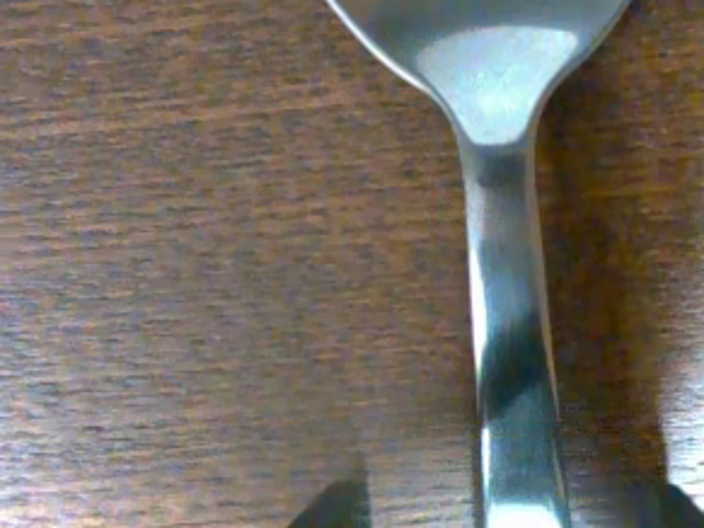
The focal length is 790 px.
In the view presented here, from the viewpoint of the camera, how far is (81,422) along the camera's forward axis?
10.4 centimetres

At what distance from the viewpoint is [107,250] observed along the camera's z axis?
97 millimetres

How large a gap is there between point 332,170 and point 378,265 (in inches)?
0.47

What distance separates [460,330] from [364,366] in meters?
0.01

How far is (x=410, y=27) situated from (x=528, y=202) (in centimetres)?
2.2

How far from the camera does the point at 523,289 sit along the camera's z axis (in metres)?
0.08

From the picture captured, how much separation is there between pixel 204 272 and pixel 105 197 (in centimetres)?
1.4

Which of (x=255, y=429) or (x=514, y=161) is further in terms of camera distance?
(x=255, y=429)

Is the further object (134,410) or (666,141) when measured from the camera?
(134,410)

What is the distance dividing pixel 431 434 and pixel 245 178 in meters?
0.04

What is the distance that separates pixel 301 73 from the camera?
0.09 m

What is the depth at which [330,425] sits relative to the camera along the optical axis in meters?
0.10

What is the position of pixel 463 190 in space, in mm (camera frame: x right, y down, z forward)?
(13, -8, 87)

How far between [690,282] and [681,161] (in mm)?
14

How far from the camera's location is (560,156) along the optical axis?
0.08m

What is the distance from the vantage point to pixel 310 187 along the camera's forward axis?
0.09 m

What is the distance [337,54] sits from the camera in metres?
0.09

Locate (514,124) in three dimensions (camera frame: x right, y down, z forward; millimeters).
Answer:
(16, -14, 77)

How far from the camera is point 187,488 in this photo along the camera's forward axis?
10.3 centimetres

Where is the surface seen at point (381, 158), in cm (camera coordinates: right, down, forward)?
(0.3, -1.2, 8.8)
